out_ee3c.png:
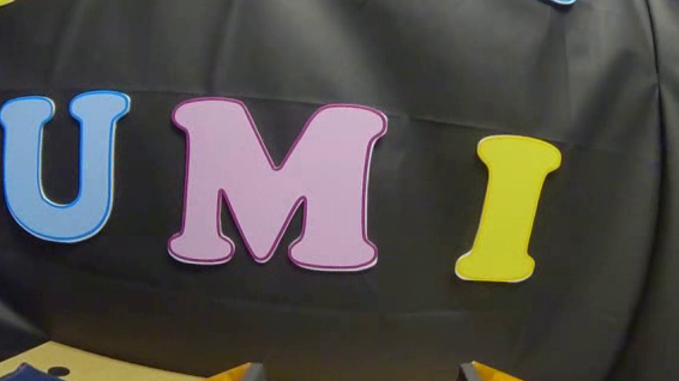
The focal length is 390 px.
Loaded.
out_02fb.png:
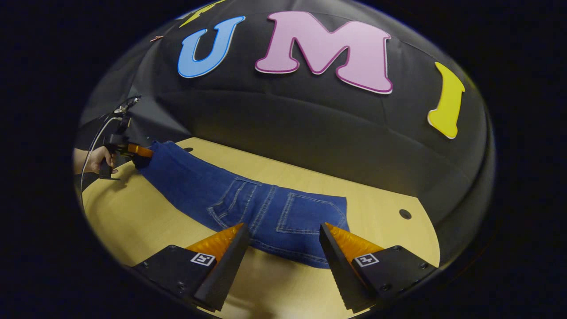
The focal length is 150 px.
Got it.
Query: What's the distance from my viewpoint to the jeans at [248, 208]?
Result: 25.9 cm
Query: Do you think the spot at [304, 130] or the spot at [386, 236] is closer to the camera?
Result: The spot at [386, 236]
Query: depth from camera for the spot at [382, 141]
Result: 32.7 cm
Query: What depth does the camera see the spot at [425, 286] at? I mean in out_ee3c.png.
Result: 63.4 cm
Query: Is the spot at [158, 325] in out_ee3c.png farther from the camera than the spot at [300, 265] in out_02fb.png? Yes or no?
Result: Yes
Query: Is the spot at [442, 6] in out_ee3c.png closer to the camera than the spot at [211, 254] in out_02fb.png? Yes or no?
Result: No
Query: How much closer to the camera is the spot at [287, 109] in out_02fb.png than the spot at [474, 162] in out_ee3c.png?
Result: 25.4 cm
